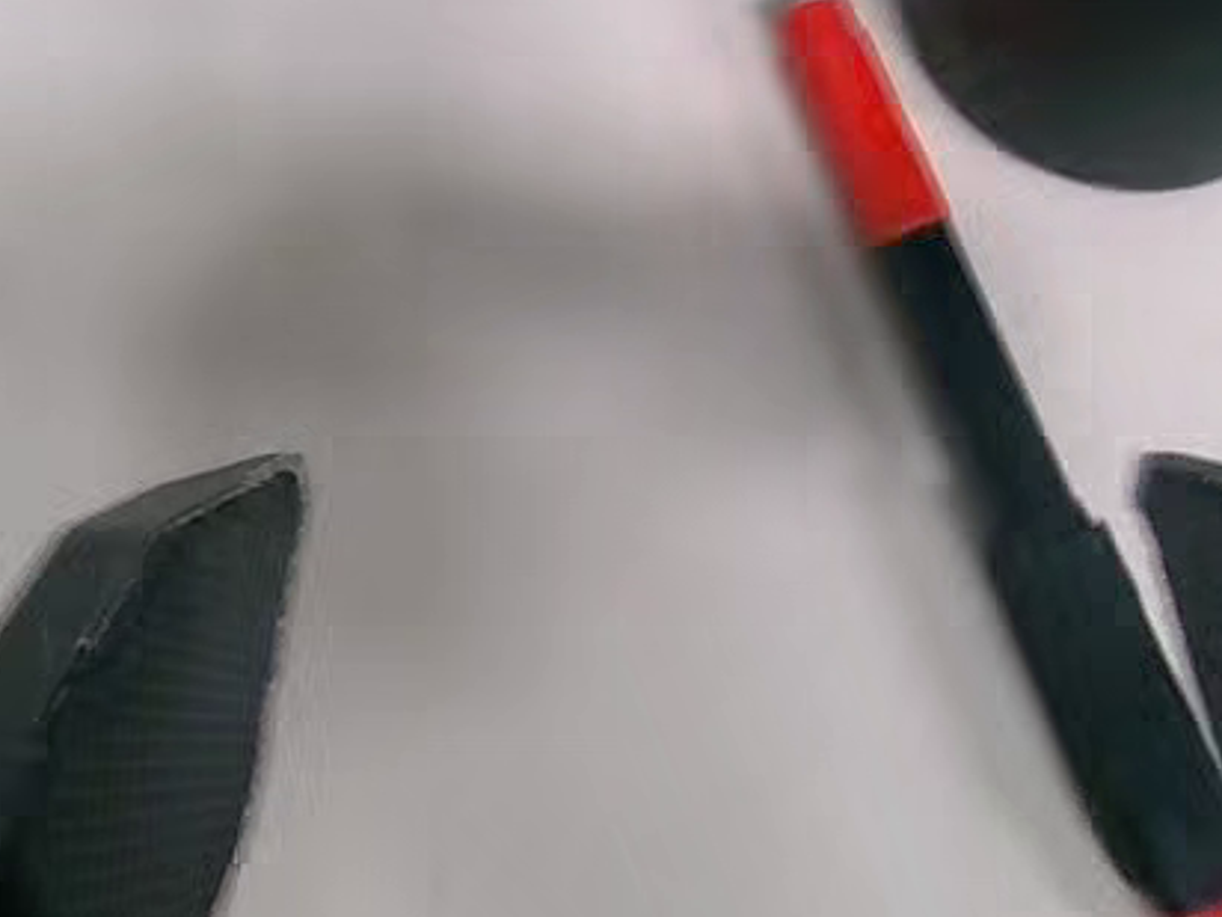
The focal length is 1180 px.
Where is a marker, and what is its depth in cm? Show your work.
Pixel: (1069, 648)
Edge pixels: (991, 575), (1099, 525)
Size in pixels = √((1099 - 991)² + (575 - 525)²) = 119 px
Actual size ≈ 1.3 cm
Distance from the camera = focal length × actual size / size in pixels = 1180 × 1.3 / 119 = 12.9 cm
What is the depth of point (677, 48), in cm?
15.5
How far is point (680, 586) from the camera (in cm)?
13.9
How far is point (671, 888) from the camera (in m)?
0.13
